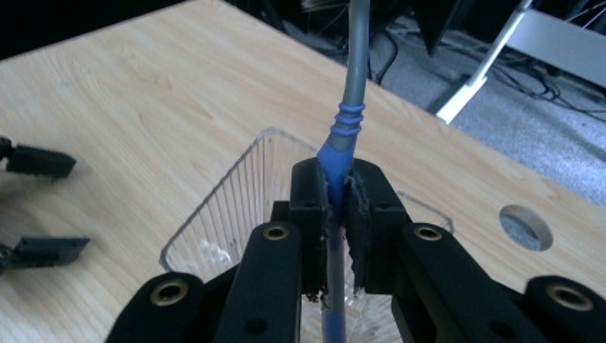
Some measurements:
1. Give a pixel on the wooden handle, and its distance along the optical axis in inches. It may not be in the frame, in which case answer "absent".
absent
2. Find the distance between the surface at (263,205) and the camera. [inches] Reply in plain English.
The distance between the lens and the surface at (263,205) is 8.4 inches.
3. So how far away from us is the surface at (283,267) in this picture (inches)? Reply in plain English.
In camera coordinates, the surface at (283,267) has a depth of 2.4 inches.
